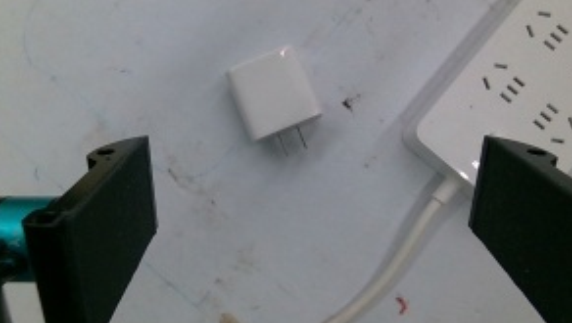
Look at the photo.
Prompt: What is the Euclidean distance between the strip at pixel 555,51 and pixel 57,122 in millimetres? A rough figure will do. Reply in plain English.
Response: 322 millimeters or so.

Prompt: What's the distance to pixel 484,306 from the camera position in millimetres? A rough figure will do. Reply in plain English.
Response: Approximately 277 millimeters.

